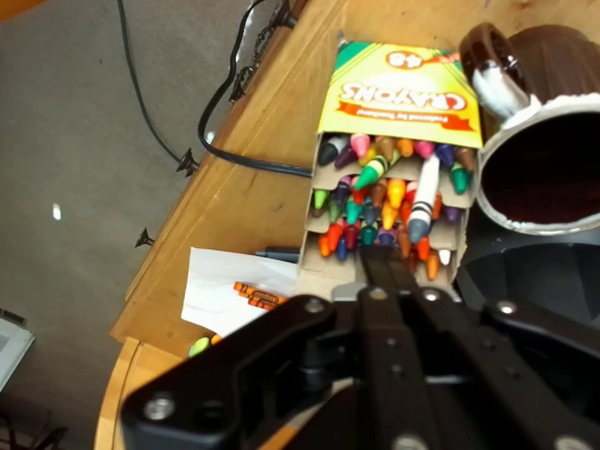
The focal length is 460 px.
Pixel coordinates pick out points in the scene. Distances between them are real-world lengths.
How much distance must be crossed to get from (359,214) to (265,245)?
0.212 meters

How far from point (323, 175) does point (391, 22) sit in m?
0.103

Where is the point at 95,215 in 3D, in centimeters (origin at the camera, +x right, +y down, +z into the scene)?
(-79.1, -3.8, 176.6)

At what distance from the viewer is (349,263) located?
0.229 m

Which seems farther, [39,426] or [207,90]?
[39,426]

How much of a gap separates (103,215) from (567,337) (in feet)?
6.045

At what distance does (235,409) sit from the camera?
0.087 metres

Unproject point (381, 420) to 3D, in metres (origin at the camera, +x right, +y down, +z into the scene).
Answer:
(0.013, 0.031, 0.074)

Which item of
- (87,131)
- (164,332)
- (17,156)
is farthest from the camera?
(17,156)

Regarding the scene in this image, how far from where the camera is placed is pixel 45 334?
278.9 centimetres

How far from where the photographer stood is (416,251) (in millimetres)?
222

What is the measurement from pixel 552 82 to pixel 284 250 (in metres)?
0.266

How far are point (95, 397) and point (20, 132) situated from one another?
2610 mm

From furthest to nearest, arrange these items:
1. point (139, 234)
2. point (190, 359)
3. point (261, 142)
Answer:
1. point (139, 234)
2. point (261, 142)
3. point (190, 359)

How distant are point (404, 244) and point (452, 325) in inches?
4.34

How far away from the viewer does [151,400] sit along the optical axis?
0.086m

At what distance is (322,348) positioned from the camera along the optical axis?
0.395 ft

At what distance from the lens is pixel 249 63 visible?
115.6 centimetres

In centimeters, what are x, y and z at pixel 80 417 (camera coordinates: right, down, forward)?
(-187.8, 164.8, 389.6)

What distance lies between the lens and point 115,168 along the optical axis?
1.546 metres

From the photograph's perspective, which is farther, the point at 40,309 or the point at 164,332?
the point at 40,309

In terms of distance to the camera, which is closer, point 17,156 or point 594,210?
point 594,210

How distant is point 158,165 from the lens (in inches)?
58.85
